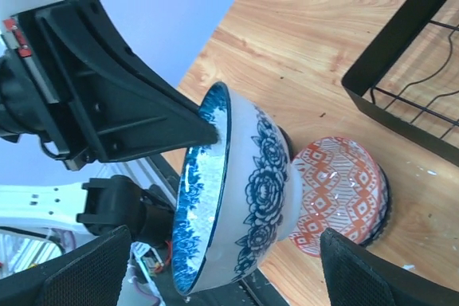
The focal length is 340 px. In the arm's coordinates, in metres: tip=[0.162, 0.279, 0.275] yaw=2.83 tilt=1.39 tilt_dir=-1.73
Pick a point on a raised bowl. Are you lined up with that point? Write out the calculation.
Raised bowl: pixel (250, 191)
Spot straight below the gripper: (224, 234)
Error right in the picture ≈ 0.017 m
Error up in the picture ≈ 0.014 m
Picture right, in the arm's axes = (cos(yaw), sin(yaw)) = (cos(2.83), sin(2.83)) = (-0.952, 0.307)
Picture up, in the arm's axes = (-sin(yaw), cos(yaw)) = (-0.307, -0.952)
Move = error right · picture right + error up · picture up = 0.017 · (-0.952, 0.307) + 0.014 · (-0.307, -0.952) = (-0.020, -0.008) m
Target = tip + move = (0.162, 0.279) + (-0.020, -0.008) = (0.142, 0.271) m
Distance to move = √((-0.020)² + (-0.008)²) = 0.022 m
Lined up (within 0.02 m)? 0.022 ≥ 0.02, so no
